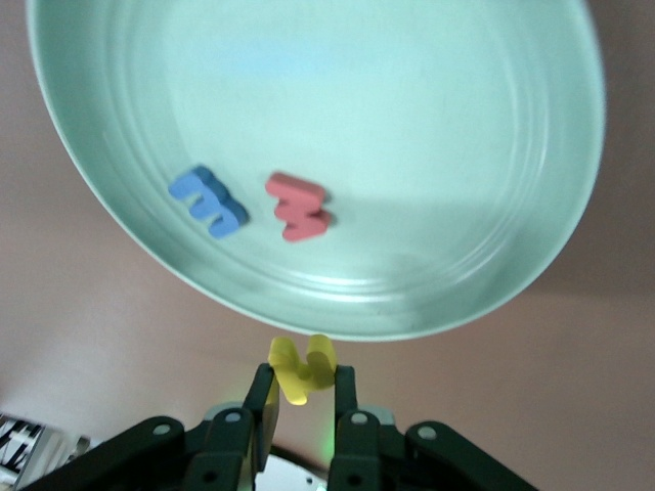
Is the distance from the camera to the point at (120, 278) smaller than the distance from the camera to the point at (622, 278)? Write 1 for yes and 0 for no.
0
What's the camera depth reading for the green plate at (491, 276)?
6.5 inches.
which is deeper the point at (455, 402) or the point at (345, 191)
The point at (455, 402).
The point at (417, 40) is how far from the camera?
4.9 inches.
